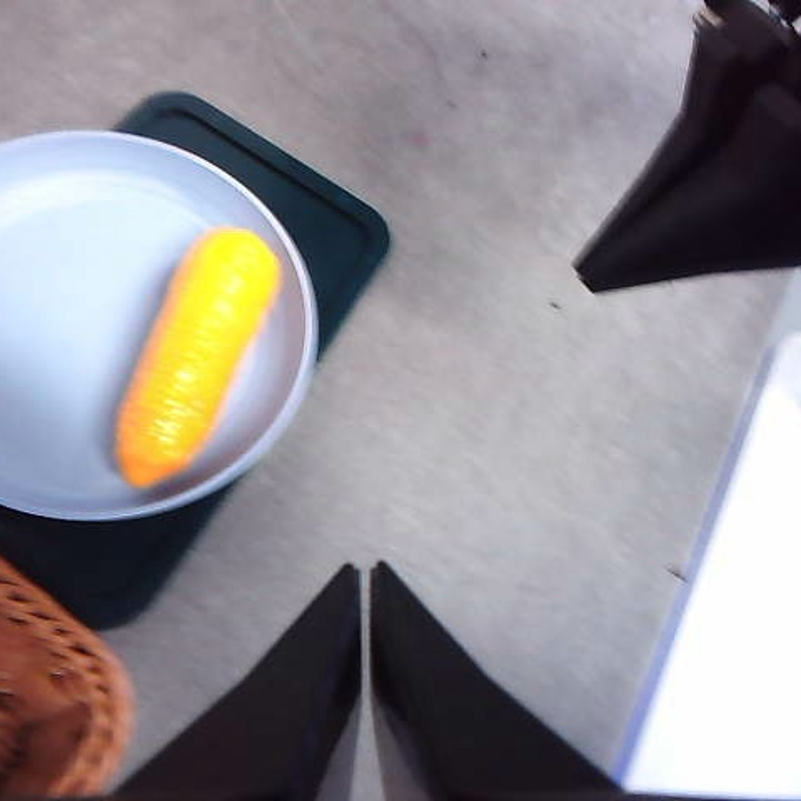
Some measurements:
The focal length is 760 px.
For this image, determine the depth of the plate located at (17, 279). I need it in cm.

about 38.9 cm

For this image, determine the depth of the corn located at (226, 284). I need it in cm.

about 36.6 cm

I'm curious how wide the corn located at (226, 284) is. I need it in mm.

about 44 mm

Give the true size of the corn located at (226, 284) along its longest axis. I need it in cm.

about 13.5 cm

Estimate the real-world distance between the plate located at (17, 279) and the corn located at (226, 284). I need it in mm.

about 113 mm

